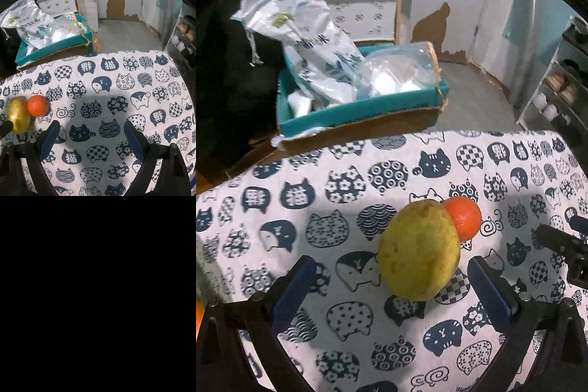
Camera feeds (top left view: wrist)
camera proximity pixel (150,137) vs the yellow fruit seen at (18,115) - The yellow fruit seen at (18,115).
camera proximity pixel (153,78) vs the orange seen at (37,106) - The orange seen at (37,106).
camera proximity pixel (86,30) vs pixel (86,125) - Pixel (86,125).
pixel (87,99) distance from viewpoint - 18.2 cm.
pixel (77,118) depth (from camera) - 17.3 cm.
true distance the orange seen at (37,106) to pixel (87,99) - 9.8 cm.
